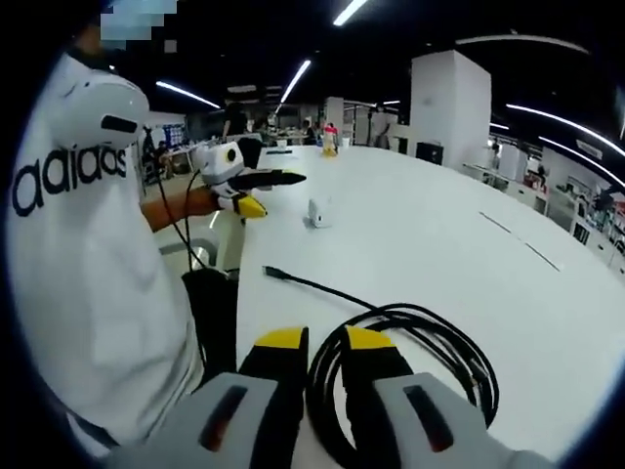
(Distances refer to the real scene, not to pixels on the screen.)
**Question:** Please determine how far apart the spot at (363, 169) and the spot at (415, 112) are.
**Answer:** 3505 millimetres

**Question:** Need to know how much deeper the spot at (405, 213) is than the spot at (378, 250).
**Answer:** 76 millimetres

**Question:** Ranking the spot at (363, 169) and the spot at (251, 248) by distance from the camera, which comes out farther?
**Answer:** the spot at (363, 169)

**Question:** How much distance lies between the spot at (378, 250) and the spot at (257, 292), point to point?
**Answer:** 138 millimetres

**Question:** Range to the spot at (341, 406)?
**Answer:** 96 millimetres

